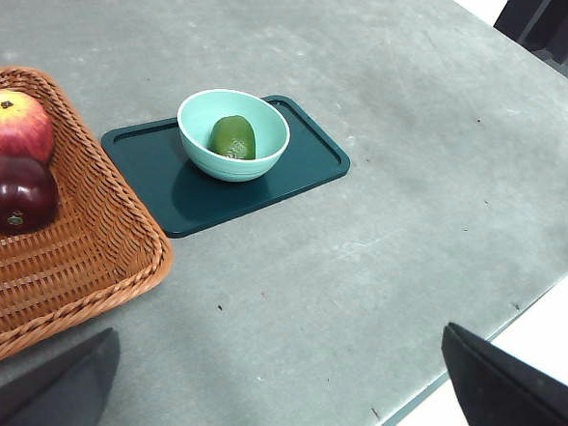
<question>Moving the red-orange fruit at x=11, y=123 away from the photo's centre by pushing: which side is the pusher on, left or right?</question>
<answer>right</answer>
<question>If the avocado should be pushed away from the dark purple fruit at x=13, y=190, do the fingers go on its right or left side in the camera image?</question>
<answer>left</answer>
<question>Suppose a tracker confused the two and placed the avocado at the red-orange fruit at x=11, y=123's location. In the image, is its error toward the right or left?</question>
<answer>left</answer>
